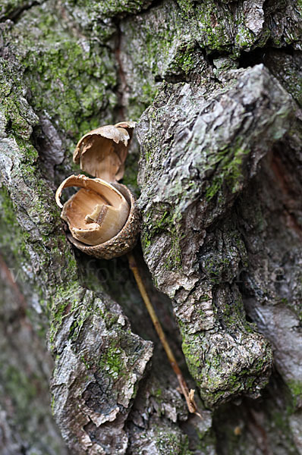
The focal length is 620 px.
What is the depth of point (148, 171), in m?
0.125
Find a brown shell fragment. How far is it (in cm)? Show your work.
Location: (101, 196)
Opposite edges: (99, 256), (105, 126)
Span in the image = √((105 − 99)² + (256 − 126)²) = 130 px
Actual span ≈ 2.7 cm
Distance from the camera = focal length × actual span ÷ span in the image = 620 × 2.7 ÷ 130 = 12.9 cm
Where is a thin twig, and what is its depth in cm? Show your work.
Location: (164, 339)
Opposite edges: (129, 252), (200, 418)
Span in the image = √((200 − 129)² + (418 − 252)²) = 181 px
Actual span ≈ 3.9 cm
Distance from the camera = focal length × actual span ÷ span in the image = 620 × 3.9 ÷ 181 = 13.4 cm
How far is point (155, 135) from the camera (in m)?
0.124
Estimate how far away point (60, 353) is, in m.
0.128
